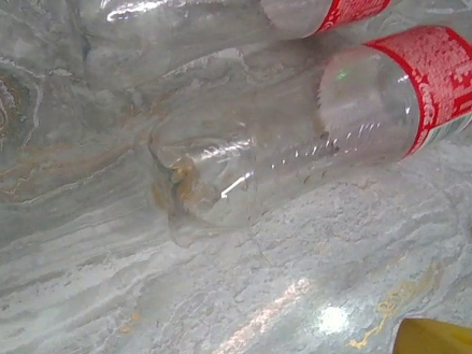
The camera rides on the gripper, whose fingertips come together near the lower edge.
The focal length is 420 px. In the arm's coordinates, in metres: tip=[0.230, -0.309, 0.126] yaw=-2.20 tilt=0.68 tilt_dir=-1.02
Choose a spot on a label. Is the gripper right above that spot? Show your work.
Label: pixel (443, 67)
Spot straight below the gripper: (112, 301)
Gap right in the image ≈ 0.138 m
Gap up in the image ≈ 0.104 m
Image right, in the arm's axes = (cos(yaw), sin(yaw)) = (cos(-2.20), sin(-2.20)) = (-0.589, -0.808)
Image up, in the arm's axes = (-sin(yaw), cos(yaw)) = (0.808, -0.589)
Move = gap right × image right + gap up × image up = 0.138 × (-0.589, -0.808) + 0.104 × (0.808, -0.589) = (0.003, -0.173) m
Target = tip + move = (0.230, -0.309) + (0.003, -0.173) = (0.233, -0.482) m
Length of the move = √(0.003² + (-0.173)²) = 0.173 m
Lined up (within 0.02 m)? 0.173 ≥ 0.02, so no
